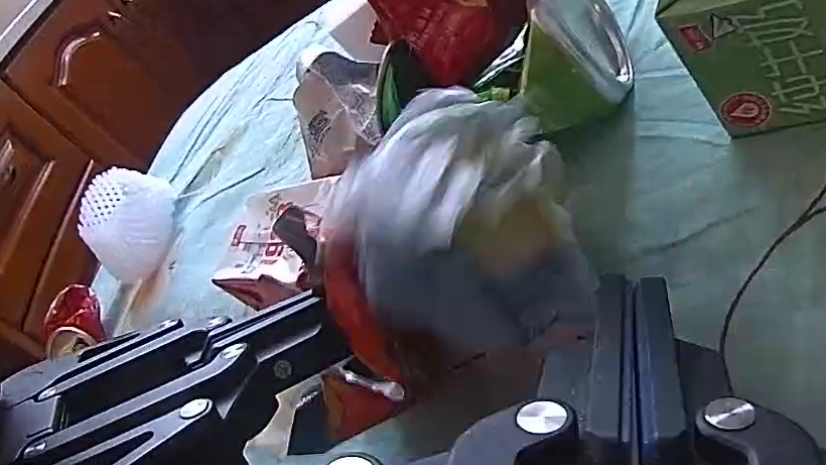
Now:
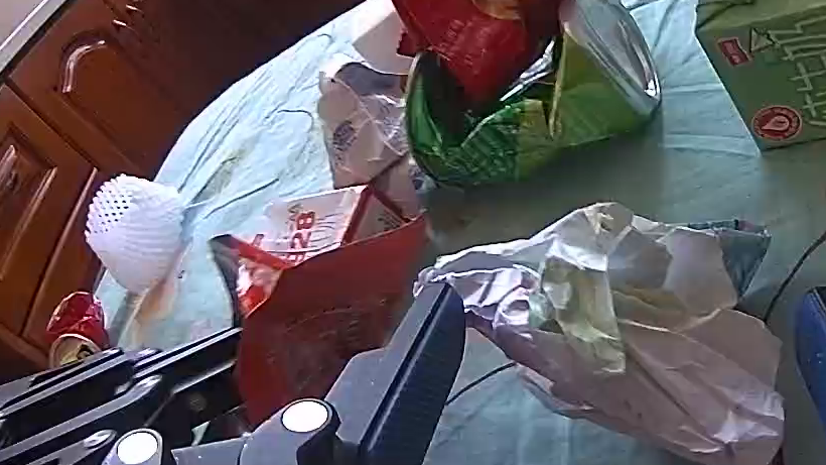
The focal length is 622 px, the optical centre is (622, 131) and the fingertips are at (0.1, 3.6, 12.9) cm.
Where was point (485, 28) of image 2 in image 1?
[454, 16]
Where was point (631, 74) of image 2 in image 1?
[600, 60]
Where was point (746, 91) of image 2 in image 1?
[712, 77]
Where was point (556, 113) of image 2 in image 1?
[522, 101]
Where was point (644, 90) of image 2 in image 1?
[614, 76]
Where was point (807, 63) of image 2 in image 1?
[773, 48]
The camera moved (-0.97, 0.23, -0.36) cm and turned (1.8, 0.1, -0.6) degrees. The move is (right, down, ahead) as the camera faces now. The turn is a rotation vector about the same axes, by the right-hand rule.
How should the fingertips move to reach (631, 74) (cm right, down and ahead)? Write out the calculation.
Match in image 1: (600, 60)
Lens distortion: small
With the camera's turn undone = (600, 60) rotated by (-1.8, -0.1, 0.6) degrees = (600, 79)
Parallax in x = 600 - 631 = -31 px
Pixels from centre = 600 - 622 = -22 px
Depth = (focal length * move right - pixels from centre * move ahead) / parallax = (622 * (-0.97) - (-22) * (-0.36)) / (-31) = (-603.34 - 7.92) / (-31) = -611.26 / (-31) = 19.7 cm
Right of the camera = (x - centre x) * depth / focal length = (631 - 622) * 19.7 / 622 = 0.3 cm
Down from the camera = (y - centre y) * depth / focal length = (74 - 131) * 19.7 / 622 = -1.8 cm
Offset = (right, down, depth) - fingertips = (0.3, -1.8, 19.7) - (0.1, 3.6, 12.9) = (0.2, -5.4, 6.8) cm
Between the fingers? no
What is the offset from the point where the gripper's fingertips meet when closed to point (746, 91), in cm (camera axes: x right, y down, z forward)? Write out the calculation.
Match in image 1: (712, 77)
Lens distortion: small
With the camera's turn undone = (712, 77) rotated by (-1.8, -0.1, 0.6) degrees = (711, 98)
Parallax in x = 711 - 746 = -35 px
Pixels from centre = 711 - 622 = 89 px
Depth = (focal length * move right - pixels from centre * move ahead) / parallax = (622 * (-0.97) - 89 * (-0.36)) / (-35) = (-603.34 - (-32.04)) / (-35) = -571.3 / (-35) = 16.3 cm
Right of the camera = (x - centre x) * depth / focal length = (746 - 622) * 16.3 / 622 = 3.2 cm
Down from the camera = (y - centre y) * depth / focal length = (91 - 131) * 16.3 / 622 = -1.0 cm
Offset = (right, down, depth) - fingertips = (3.2, -1.0, 16.3) - (0.1, 3.6, 12.9) = (3.1, -4.6, 3.4) cm
Between the fingers? no
